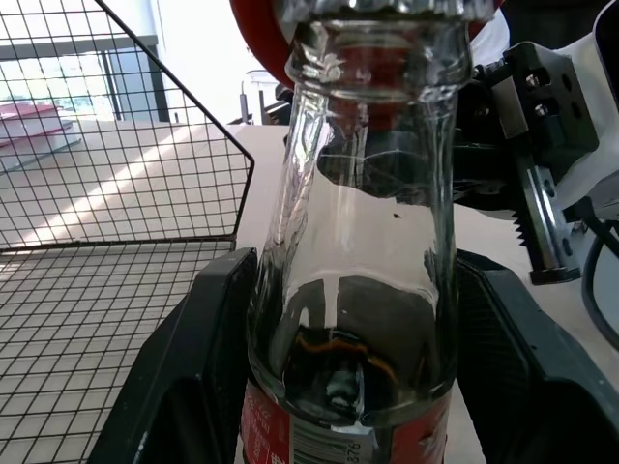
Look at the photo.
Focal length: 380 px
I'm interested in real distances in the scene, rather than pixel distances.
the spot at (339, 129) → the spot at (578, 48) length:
5.0 in.
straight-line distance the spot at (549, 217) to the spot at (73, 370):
10.1 in.
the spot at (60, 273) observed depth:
12.4 in.
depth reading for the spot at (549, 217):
4.9 in.
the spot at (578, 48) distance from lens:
5.5 in.
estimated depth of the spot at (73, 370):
8.9 in.
